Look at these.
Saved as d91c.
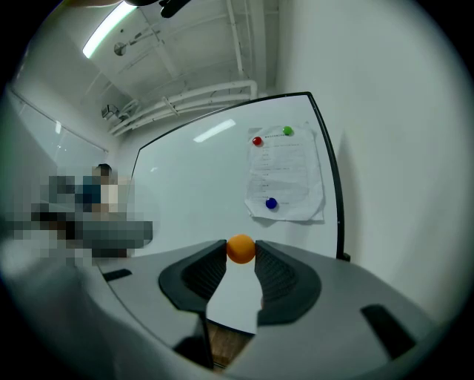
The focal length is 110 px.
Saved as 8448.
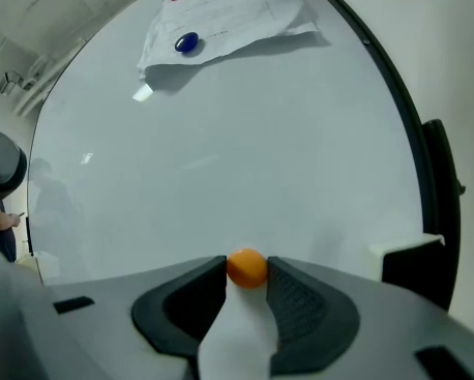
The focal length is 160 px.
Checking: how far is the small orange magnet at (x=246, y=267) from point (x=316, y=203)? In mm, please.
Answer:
About 66 millimetres apart.
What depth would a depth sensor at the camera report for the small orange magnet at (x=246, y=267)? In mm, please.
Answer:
105 millimetres, roughly.
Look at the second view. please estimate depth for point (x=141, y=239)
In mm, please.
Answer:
Looks like 138 millimetres.
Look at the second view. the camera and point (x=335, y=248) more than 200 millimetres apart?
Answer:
No
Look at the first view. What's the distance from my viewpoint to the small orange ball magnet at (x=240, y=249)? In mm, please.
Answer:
105 millimetres, roughly.
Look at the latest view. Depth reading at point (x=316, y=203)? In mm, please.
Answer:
Close to 98 millimetres.
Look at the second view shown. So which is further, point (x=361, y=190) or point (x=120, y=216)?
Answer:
I'd go with point (x=120, y=216).
